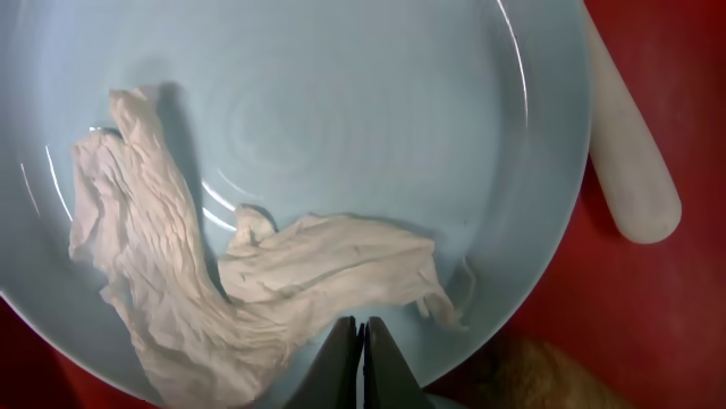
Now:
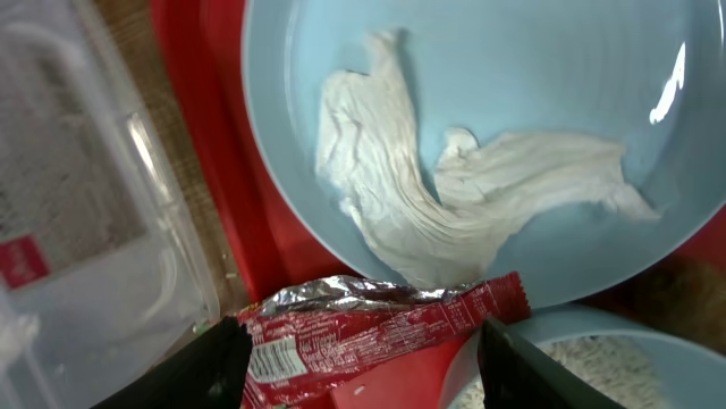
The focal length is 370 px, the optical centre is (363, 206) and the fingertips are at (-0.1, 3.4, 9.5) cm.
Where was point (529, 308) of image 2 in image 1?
out of view
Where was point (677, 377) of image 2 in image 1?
out of view
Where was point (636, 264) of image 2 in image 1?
[456, 358]
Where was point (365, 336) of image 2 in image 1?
out of view
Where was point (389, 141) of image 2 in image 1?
[158, 221]
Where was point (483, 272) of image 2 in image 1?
[264, 388]
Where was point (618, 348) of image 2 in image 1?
out of view
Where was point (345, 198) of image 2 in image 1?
[107, 288]
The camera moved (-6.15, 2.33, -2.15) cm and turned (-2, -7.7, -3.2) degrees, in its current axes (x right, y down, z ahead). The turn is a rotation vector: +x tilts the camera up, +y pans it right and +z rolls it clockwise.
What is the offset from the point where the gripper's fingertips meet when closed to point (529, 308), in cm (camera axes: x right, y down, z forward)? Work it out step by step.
In image 1: out of view, so can't triangulate
Estimated depth ≈ 13.2 cm
Right of the camera = (x − centre x) × depth ÷ focal length = (529 − 363) × 13.2 ÷ 370 = 5.9 cm
Down from the camera = (y − centre y) × depth ÷ focal length = (308 − 206) × 13.2 ÷ 370 = 3.6 cm
Offset = (right, down, depth) − fingertips = (5.9, 3.6, 13.2) − (-0.1, 3.4, 9.5) = (6.0, 0.2, 3.7) cm
Between the fingers? no
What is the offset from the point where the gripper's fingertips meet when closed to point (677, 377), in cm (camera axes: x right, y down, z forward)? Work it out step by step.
In image 1: out of view, so can't triangulate
Estimated depth ≈ 13.1 cm
Right of the camera ≈ 11.3 cm
Down from the camera ≈ 6.2 cm
Offset = (right, down, depth) − fingertips = (11.3, 6.2, 13.1) − (-0.1, 3.4, 9.5) = (11.4, 2.8, 3.6) cm
Between the fingers? no
